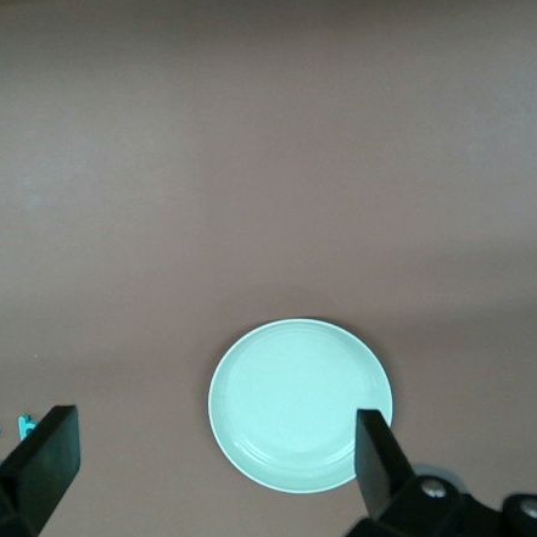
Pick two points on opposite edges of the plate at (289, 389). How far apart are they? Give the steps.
Actual size ≈ 19.8 cm
Edge pixels: (249, 476), (345, 331)
Size in the image = sqrt((345 - 249)^2 + (476 - 331)^2) = 174 px
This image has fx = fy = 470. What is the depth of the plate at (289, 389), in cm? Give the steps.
Distance = focal length * actual size / size in the image = 470 * 19.8 / 174 = 53.5 cm
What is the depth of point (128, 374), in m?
0.544
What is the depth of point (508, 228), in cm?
49.3
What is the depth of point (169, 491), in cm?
55.6
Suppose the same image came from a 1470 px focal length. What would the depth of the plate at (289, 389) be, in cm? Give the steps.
Distance = focal length * actual size / size in the image = 1470 * 19.8 / 174 = 167.3 cm
